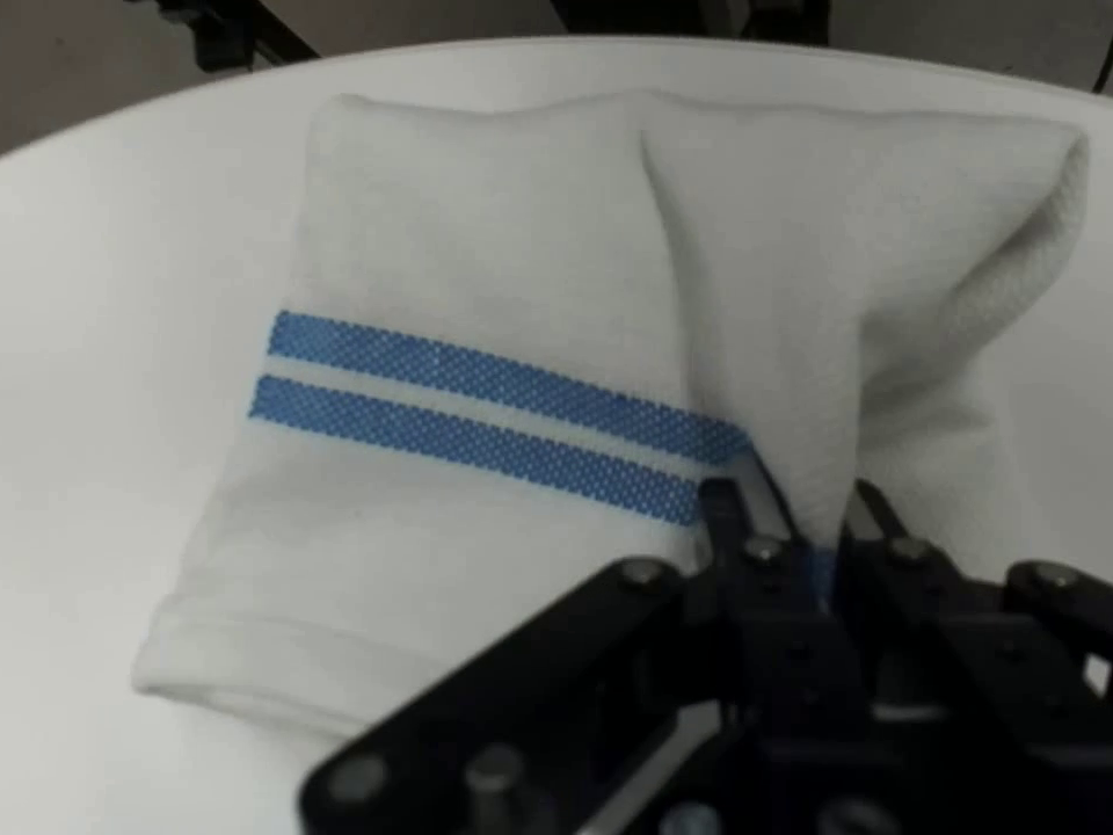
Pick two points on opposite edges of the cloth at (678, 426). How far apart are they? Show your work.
Actual size ≈ 15.7 cm
Endpoints: (252, 398), (992, 447)
Size in pixels = √((992 - 252)² + (447 - 398)²) = 742 px
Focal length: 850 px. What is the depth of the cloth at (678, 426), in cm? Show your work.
Depth = focal length · actual size / size in pixels = 850 · 15.7 / 742 = 18.0 cm
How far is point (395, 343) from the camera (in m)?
0.185
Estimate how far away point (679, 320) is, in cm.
17.2
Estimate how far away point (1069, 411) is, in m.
0.169
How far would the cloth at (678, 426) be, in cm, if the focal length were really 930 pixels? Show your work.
Depth = focal length · actual size / size in pixels = 930 · 15.7 / 742 = 19.7 cm
